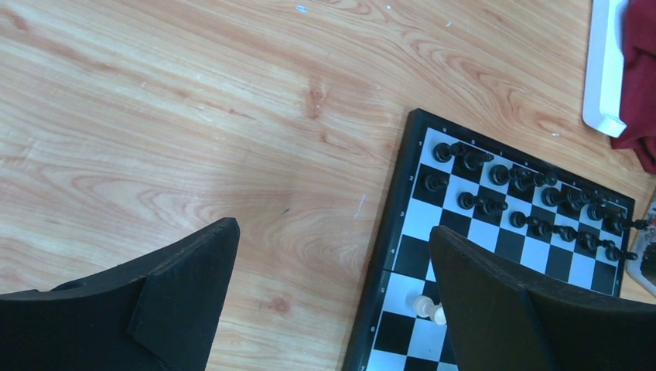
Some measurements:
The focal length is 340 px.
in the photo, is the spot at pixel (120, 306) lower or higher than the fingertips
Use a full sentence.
The spot at pixel (120, 306) is lower in the photo.
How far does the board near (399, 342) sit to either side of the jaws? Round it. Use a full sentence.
Measured sideways from the fingers, the position of the board is 2 inches right.
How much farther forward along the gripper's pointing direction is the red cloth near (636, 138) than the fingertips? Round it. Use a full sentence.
Depth-wise, along the approach, the red cloth lies in front of the fingers by 8 inches.
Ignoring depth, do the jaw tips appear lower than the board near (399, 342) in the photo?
No.
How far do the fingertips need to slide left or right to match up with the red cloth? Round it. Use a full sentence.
Lining my fingers up with the red cloth takes a sideways move of 13 inches right.
